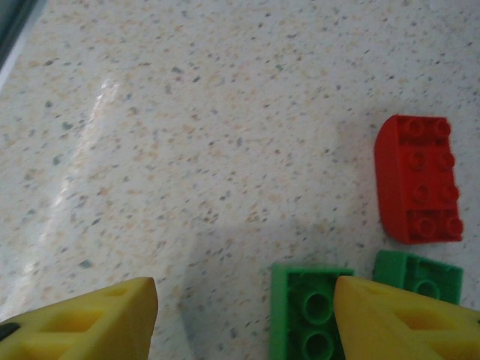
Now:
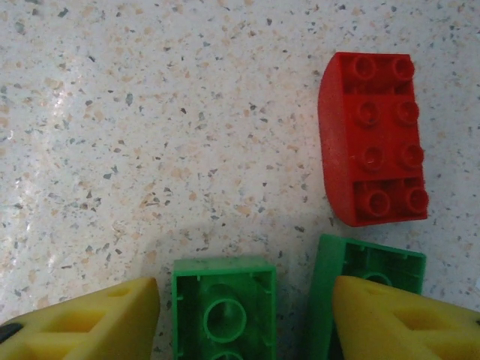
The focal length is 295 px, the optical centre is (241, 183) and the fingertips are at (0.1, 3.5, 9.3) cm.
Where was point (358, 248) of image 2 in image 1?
[416, 261]
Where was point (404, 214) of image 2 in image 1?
[445, 237]
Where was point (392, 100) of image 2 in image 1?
[435, 152]
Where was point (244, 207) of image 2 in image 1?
[320, 226]
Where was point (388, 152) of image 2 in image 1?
[432, 190]
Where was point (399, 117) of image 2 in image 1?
[440, 164]
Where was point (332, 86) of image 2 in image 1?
[389, 139]
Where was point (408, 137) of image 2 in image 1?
[447, 179]
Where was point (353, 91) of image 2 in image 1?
[406, 144]
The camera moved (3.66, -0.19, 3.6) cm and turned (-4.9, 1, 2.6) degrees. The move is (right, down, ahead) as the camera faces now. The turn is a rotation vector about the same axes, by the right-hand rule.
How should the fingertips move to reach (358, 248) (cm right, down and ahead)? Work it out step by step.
In image 1: (416, 261)
Lens distortion: small
With the camera's turn undone = (416, 261) rotated by (4.9, -1, -2.6) degrees = (409, 226)
Shift in x = 409 - 358 = 51 px
Pixels from centre = 409 - 241 = 168 px
Depth = (focal length * move right - pixels from centre * move ahead) / shift = (295 * 3.66 - 168 * 3.6) / 51 = (1079.7 - 604.8) / 51 = 474.9 / 51 = 9.3 cm
Right of the camera = (x - centre x) * depth / focal length = (358 - 241) * 9.3 / 295 = 3.7 cm
Down from the camera = (y - centre y) * depth / focal length = (248 - 183) * 9.3 / 295 = 2.0 cm
From the fingertips = (right, down, depth) - fingertips = (3.7, 2.0, 9.3) - (0.1, 3.5, 9.3) = (3.6, -1.5, 0.0) cm
Between the fingers? maybe
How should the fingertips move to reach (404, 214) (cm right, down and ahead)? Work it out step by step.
In image 1: (445, 237)
Lens distortion: small, but there's too little parallax to triangulate reliably
Depth ≈ 10.8 cm
Right of the camera = (x - centre x) * depth / focal length = (404 - 241) * 10.8 / 295 = 6.0 cm
Down from the camera = (y - centre y) * depth / focal length = (214 - 183) * 10.8 / 295 = 1.1 cm
From the fingertips = (right, down, depth) - fingertips = (6.0, 1.1, 10.8) - (0.1, 3.5, 9.3) = (5.9, -2.4, 1.5) cm
Between the fingers? no
